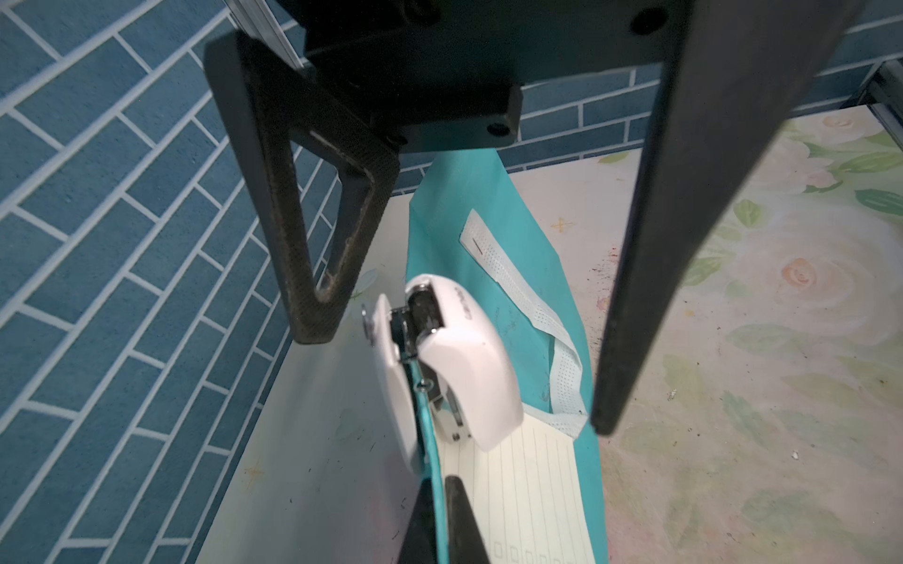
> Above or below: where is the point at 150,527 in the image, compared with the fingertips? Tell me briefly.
In the image, the point at 150,527 is below the fingertips.
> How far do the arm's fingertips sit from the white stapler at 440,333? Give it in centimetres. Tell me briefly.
Around 4.4cm, I'd say.
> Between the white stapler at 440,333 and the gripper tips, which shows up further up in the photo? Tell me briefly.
The white stapler at 440,333 is further up in the photo.
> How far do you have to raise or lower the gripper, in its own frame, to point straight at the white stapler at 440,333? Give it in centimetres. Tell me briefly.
Move the gripper 4.3cm up.
